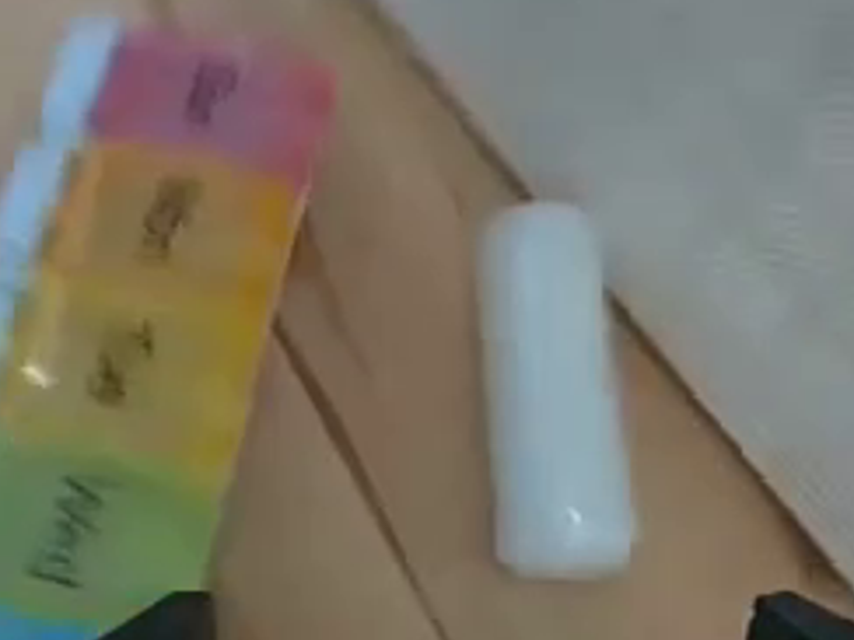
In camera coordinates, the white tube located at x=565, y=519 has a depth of 22 centimeters.
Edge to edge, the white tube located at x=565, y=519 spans 3 centimeters.
